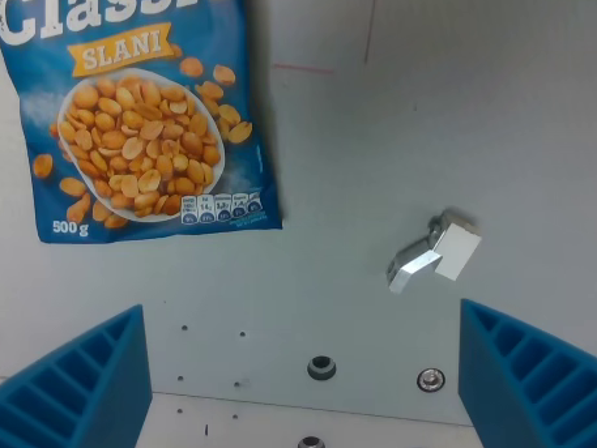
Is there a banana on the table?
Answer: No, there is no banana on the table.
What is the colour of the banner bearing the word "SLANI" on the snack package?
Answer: The banner is yellow-orange.
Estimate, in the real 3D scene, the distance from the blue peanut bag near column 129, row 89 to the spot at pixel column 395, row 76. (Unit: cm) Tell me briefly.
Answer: roughly 11.9 cm
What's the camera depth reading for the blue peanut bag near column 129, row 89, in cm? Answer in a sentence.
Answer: I'd say 35.0 cm.
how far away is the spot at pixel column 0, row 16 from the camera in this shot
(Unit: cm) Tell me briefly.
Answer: About 34.2 cm from the camera.
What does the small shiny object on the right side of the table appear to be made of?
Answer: The small shiny object appears to be made of metal.
